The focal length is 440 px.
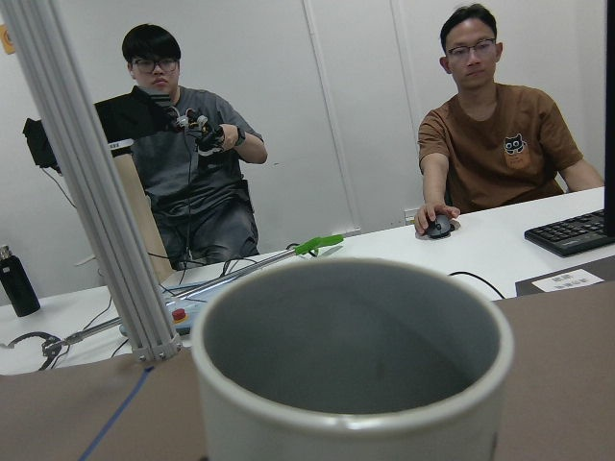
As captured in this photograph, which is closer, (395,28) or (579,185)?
(579,185)

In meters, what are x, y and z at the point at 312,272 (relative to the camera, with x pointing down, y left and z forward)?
(0.015, -0.001, 0.156)

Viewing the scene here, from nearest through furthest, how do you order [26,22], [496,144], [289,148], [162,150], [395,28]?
[26,22], [496,144], [162,150], [395,28], [289,148]

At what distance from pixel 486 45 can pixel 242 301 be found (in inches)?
58.47

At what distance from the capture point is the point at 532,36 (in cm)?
217.4

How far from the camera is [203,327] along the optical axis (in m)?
0.13

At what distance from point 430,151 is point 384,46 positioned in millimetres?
1017

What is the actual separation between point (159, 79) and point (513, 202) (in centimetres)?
136.6

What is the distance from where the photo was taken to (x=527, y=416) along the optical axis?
0.39m

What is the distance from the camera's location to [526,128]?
1.47 meters

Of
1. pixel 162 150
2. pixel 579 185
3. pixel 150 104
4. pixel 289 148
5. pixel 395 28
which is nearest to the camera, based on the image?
pixel 150 104

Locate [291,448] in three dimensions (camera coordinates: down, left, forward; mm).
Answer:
(45, 4, 92)

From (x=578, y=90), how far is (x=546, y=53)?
0.818 feet

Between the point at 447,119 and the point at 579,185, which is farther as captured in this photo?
the point at 447,119

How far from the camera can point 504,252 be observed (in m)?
0.95

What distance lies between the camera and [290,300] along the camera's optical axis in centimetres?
15.5

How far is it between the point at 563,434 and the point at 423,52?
2193mm

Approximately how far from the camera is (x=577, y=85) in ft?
7.25

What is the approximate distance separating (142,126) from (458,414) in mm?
1244

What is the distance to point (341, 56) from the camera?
2290 mm

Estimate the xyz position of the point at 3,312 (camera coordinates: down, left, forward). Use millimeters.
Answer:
(282, 1031, 1494)

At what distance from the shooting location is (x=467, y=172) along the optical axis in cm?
157.7

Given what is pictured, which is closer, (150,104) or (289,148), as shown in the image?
(150,104)
